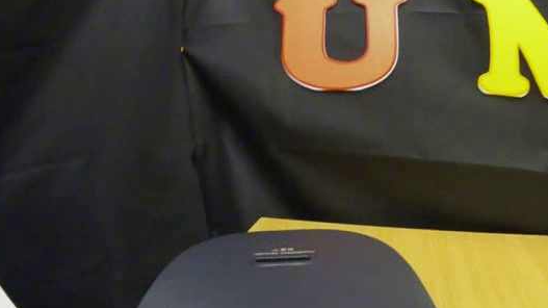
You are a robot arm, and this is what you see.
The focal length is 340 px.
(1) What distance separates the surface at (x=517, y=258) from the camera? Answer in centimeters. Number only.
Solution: 46.4
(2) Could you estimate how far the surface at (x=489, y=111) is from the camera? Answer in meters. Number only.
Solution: 0.550
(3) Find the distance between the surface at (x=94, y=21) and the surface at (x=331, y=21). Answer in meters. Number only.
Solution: 0.566
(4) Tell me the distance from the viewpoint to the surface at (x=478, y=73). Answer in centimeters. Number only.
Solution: 54.7
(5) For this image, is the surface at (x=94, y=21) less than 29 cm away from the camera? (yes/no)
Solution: no
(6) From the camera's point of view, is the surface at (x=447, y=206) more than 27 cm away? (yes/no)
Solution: yes
